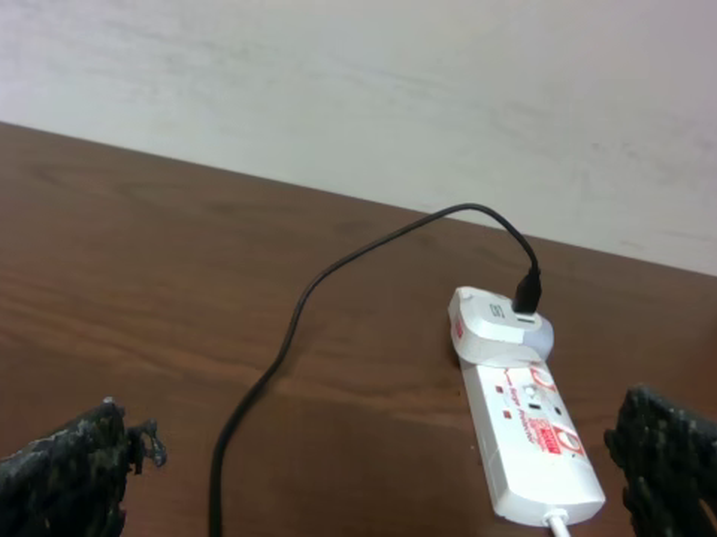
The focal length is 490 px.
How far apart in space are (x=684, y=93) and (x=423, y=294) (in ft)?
1.288

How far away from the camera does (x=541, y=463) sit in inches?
11.26

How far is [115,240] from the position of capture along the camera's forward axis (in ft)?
1.422

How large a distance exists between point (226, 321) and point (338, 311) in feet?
0.310

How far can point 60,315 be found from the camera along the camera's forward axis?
342 mm

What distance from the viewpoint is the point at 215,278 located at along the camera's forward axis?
0.416 metres

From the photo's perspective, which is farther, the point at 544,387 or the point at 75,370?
the point at 544,387

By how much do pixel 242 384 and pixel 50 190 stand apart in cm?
32.5

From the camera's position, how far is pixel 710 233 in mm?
634

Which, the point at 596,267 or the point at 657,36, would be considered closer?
the point at 657,36

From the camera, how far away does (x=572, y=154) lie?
58.8 cm

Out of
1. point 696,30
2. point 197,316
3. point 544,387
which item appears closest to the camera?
point 544,387

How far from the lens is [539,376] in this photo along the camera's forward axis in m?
0.355

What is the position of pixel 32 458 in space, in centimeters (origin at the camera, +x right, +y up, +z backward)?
(-4.8, -2.8, -7.1)

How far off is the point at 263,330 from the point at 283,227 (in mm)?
174

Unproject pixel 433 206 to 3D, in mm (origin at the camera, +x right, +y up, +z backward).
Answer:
(98, 81, -631)

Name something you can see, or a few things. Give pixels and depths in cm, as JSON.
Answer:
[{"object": "power strip", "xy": [528, 410], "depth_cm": 32.2}]

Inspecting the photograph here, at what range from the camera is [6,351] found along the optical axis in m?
0.305
